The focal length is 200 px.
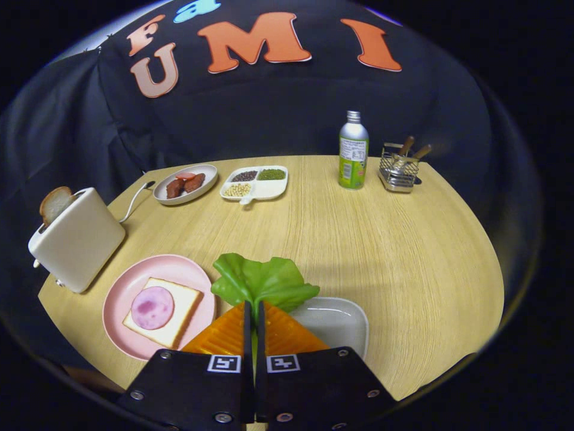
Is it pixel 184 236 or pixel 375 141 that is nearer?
pixel 184 236

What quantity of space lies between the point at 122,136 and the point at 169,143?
14.53 inches

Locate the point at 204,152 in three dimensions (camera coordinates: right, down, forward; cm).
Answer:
(-36.3, -33.7, 79.6)

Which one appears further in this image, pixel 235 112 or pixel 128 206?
pixel 235 112

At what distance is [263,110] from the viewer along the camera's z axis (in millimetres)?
600

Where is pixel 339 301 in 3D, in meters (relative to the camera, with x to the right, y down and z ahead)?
(0.062, 0.108, 0.195)

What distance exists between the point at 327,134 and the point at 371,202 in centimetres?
38.3

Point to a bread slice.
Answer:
[55, 203]

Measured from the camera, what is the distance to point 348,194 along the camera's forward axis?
0.40 metres

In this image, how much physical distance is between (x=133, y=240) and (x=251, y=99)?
2.081ft

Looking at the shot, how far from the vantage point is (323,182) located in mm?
453

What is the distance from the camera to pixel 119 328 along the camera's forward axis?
0.16 metres

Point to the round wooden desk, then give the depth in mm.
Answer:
(357, 239), 307 mm

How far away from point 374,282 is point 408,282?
0.187 feet

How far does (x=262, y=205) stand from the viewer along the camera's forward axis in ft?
1.32

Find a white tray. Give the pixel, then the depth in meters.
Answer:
(339,321), 0.188 meters

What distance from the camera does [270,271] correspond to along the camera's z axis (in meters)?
0.16

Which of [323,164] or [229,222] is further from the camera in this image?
[323,164]

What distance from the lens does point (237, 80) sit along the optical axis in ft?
1.70

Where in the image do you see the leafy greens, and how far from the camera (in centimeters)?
[259, 281], 15.2 centimeters

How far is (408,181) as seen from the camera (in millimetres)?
379

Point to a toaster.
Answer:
(77, 242)

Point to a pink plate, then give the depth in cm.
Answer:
(128, 293), 22.0 cm
